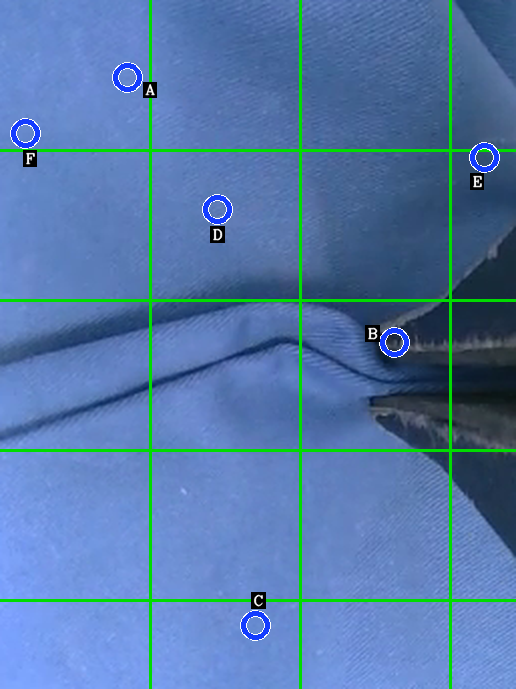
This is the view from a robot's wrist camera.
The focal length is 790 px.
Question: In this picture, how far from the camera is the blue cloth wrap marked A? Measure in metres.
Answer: The camera is 0.118 meters from the blue cloth wrap marked A.

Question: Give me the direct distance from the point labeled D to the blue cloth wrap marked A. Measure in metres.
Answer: It comes to 0.025 meters.

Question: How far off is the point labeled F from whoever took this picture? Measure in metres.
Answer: The point labeled F sits about 0.119 meters away.

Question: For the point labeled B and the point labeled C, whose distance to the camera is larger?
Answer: Farther: the point labeled C

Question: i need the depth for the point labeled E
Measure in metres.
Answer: 0.128 meters, roughly.

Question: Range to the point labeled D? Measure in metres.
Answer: I'd estimate 0.127 meters.

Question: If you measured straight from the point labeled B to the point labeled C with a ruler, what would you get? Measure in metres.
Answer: It comes to 0.061 meters.

